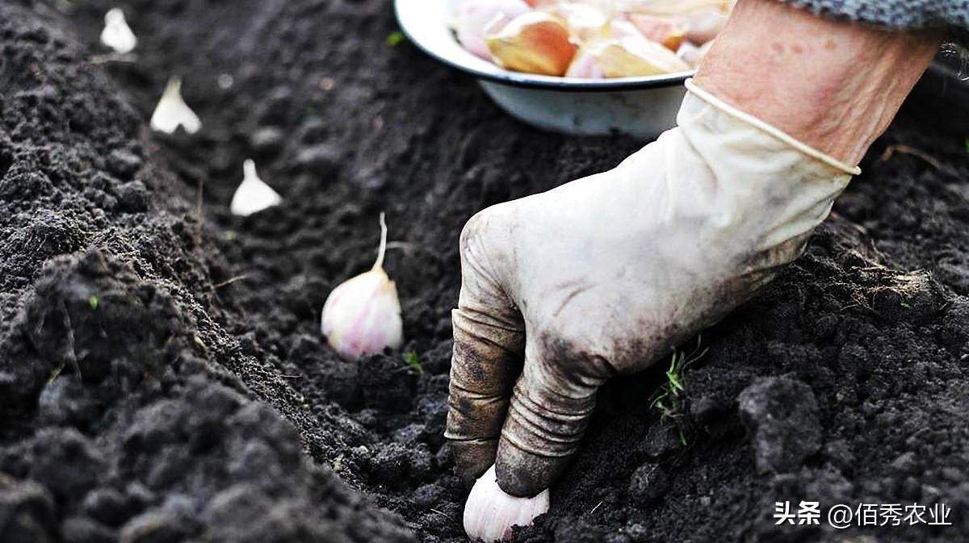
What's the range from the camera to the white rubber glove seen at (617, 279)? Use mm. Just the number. 468
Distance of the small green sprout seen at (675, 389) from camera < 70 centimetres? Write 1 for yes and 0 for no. 1
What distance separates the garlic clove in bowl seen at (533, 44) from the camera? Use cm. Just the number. 60.5
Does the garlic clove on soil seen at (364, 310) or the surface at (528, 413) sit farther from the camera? garlic clove on soil seen at (364, 310)
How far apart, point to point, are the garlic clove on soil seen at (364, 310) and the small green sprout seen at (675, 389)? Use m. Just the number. 0.155
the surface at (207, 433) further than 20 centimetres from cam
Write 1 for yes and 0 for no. 1
